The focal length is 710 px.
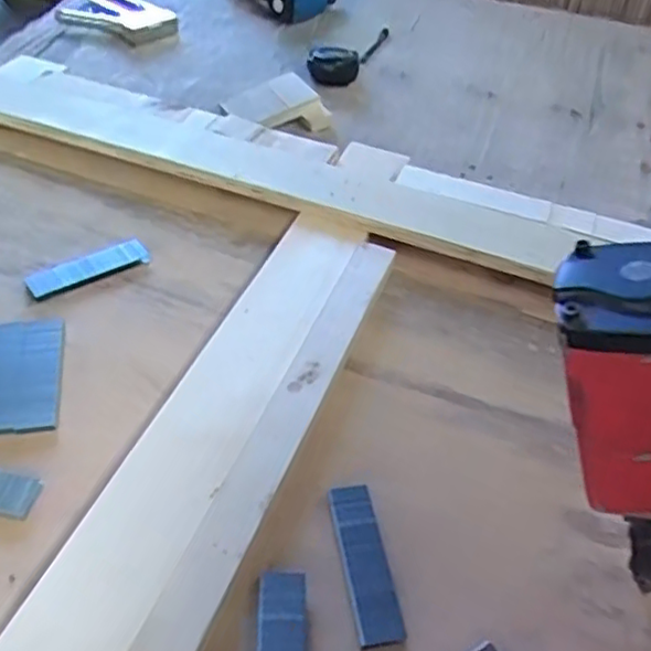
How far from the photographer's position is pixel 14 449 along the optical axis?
49.6 centimetres

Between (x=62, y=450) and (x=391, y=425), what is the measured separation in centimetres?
24.2

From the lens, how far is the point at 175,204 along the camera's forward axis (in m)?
0.701

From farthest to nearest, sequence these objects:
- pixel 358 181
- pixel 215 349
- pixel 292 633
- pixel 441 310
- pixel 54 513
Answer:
pixel 358 181
pixel 441 310
pixel 215 349
pixel 54 513
pixel 292 633

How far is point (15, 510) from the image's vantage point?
46.7 centimetres

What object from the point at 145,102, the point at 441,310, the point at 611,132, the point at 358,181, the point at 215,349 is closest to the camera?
the point at 215,349

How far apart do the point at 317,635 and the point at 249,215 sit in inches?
15.69

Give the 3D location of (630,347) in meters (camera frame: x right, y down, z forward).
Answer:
(0.138, 0.010, 0.320)

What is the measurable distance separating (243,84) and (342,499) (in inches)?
23.59

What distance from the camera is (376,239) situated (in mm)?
673

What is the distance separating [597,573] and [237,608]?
0.237 m

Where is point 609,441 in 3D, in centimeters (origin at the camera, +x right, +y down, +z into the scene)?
(14.6, 6.0, 36.4)

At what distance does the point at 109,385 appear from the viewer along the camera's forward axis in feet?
1.782

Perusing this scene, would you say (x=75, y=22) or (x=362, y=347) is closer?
(x=362, y=347)

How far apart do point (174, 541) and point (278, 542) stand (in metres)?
0.066

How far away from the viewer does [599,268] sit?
0.347m

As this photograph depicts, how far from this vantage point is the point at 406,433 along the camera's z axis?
545 mm

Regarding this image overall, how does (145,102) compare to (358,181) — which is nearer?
(358,181)

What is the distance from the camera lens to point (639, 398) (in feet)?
1.106

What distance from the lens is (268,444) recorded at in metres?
0.500

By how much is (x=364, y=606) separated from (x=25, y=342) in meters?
0.332

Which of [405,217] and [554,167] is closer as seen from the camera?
[405,217]

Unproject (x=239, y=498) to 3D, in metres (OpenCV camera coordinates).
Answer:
(-0.057, 0.115, 0.473)
